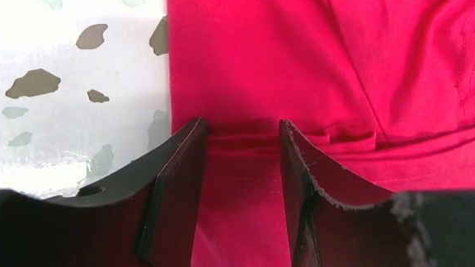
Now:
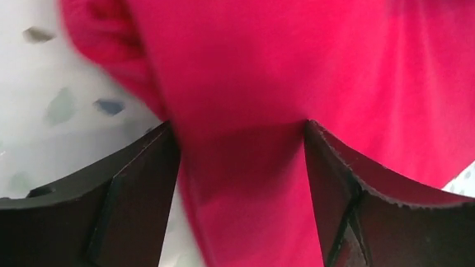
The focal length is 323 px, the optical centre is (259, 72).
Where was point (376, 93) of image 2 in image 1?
hidden
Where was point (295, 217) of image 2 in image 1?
out of view
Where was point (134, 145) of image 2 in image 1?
on the gripper
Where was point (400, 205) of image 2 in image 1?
on the gripper
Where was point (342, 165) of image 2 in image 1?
on the gripper
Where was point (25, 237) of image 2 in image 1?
on the gripper
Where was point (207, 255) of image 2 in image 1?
out of view
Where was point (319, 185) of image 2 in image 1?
on the gripper
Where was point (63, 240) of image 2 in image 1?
on the gripper
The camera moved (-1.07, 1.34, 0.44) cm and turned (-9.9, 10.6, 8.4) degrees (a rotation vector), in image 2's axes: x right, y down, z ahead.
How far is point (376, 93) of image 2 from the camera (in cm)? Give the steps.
Match in image 1: hidden, so can't triangulate
Estimated depth ≈ 17.1 cm
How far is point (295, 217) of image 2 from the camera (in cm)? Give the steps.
Match in image 1: out of view, so can't triangulate
Estimated depth ≈ 16.0 cm
